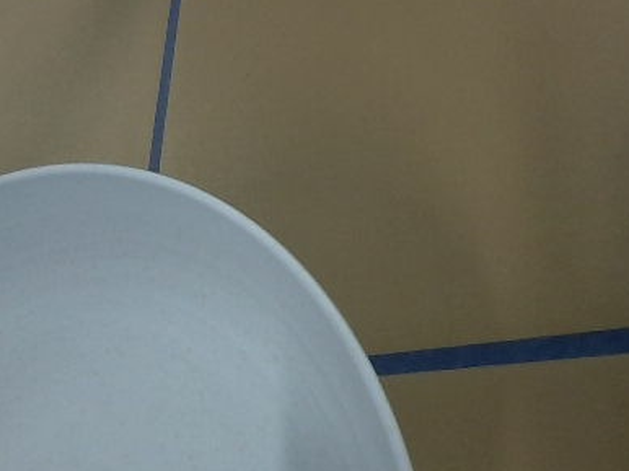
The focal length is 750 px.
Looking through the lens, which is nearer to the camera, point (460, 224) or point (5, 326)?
point (5, 326)

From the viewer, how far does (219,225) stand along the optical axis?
0.632 feet

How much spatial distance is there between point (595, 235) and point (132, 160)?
0.331m

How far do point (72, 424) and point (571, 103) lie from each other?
245 mm

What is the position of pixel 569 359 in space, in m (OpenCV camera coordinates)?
(0.103, 0.050, 0.301)

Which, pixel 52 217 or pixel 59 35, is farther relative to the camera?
pixel 59 35

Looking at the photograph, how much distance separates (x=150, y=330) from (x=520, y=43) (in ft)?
0.792

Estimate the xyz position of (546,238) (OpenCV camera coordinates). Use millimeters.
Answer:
(101, 1, 322)

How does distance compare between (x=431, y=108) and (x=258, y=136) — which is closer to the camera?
(x=431, y=108)

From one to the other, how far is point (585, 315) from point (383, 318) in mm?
98

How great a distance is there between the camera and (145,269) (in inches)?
8.08

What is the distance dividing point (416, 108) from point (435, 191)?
0.050 metres

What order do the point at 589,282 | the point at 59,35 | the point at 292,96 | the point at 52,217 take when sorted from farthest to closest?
the point at 59,35 → the point at 292,96 → the point at 589,282 → the point at 52,217

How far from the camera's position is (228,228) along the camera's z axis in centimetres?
19.1

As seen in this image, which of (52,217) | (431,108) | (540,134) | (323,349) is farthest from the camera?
(431,108)

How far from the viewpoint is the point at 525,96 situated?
348mm

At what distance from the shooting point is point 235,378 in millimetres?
197

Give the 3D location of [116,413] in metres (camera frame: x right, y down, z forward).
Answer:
(-0.053, 0.047, 0.207)

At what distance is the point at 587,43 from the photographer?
33.7 cm

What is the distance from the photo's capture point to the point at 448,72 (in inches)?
14.97

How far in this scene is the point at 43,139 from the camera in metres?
0.608

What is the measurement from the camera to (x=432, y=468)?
32.5 cm

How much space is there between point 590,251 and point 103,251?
199 millimetres
